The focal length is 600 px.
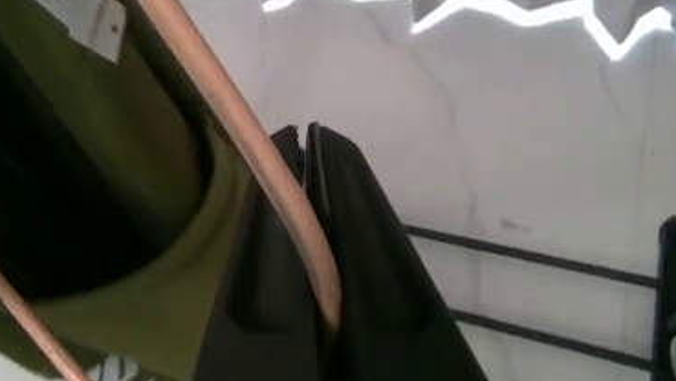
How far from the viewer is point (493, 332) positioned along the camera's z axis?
1118 mm

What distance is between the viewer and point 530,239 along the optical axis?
118.1 cm

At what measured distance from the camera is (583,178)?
4.016 feet

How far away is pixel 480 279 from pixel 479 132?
1.061 ft

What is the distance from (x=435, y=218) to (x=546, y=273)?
22.5cm

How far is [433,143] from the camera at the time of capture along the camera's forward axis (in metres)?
1.31

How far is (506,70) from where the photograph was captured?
136.4 centimetres

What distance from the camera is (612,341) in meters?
1.08

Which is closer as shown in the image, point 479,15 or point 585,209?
point 585,209

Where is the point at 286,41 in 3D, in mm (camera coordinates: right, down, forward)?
(-133, -386, 1499)

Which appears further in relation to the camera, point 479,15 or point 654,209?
point 479,15

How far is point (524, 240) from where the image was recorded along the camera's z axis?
1.18 metres

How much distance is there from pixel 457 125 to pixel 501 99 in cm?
11.3

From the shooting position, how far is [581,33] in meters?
1.38

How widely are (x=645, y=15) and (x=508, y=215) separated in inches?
20.87

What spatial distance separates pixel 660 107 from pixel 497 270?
486 mm

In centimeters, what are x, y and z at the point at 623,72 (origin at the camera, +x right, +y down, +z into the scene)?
(59.9, -25.3, 132.1)

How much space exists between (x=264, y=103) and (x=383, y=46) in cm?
32.1

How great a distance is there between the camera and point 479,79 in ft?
4.47

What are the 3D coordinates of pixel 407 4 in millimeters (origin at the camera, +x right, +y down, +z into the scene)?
(171, -467, 1487)
